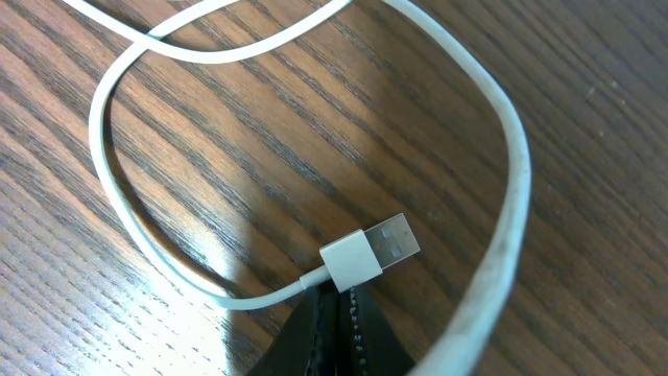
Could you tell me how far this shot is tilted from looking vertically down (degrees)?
4
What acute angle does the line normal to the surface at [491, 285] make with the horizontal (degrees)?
87
